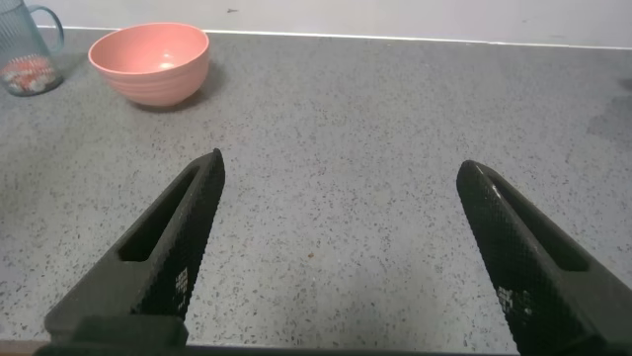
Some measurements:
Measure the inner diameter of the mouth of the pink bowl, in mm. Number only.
137
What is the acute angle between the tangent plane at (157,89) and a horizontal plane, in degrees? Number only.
72
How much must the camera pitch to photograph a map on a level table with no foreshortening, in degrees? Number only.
43
